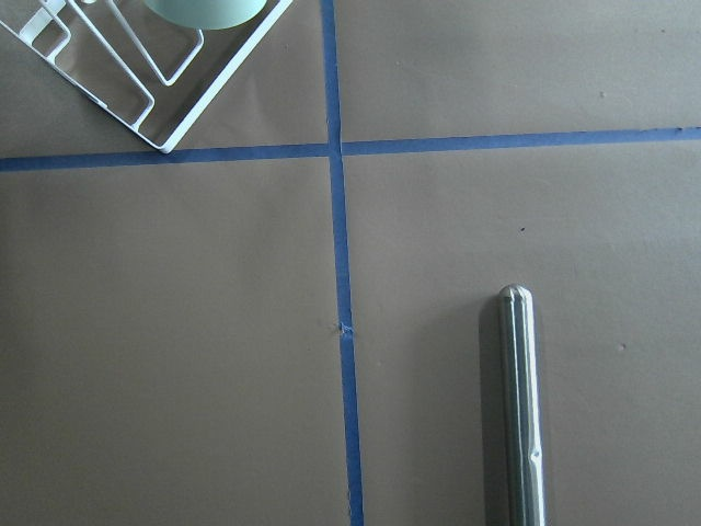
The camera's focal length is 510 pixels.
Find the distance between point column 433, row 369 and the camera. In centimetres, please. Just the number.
37.3
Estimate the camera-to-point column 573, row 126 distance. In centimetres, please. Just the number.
38.7
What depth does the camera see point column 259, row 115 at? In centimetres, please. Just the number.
37.7
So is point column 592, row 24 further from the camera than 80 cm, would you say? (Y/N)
N
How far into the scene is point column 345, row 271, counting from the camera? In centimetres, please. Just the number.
37.5
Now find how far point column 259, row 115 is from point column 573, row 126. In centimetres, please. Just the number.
23.8
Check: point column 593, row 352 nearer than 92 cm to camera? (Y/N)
Y
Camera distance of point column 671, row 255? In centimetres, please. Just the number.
38.5
